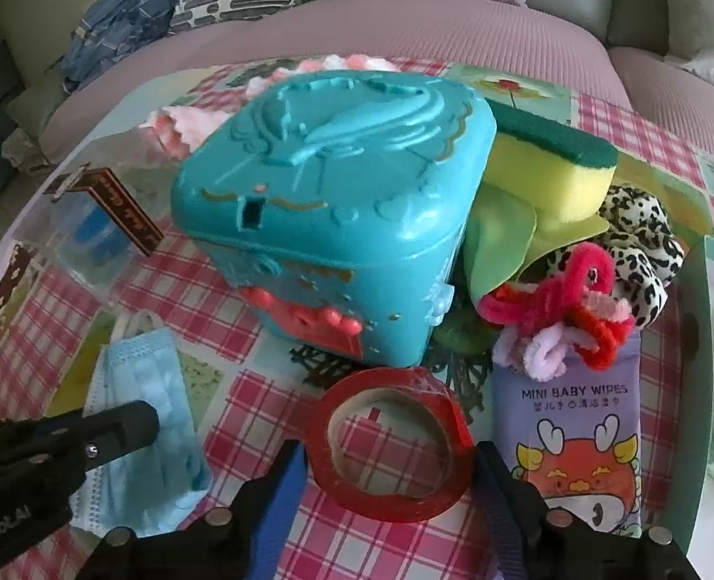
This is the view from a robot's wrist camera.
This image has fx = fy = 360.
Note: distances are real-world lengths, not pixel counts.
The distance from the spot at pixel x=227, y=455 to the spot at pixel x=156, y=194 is 20 cm.
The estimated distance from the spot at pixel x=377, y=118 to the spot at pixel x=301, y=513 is 13 cm.
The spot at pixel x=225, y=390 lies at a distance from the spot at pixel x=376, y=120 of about 12 cm.
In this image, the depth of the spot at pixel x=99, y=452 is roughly 9 cm.
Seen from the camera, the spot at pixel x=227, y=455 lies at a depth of 13 cm.
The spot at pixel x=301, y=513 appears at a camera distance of 11 cm.
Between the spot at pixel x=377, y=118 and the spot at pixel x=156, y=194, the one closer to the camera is the spot at pixel x=377, y=118.
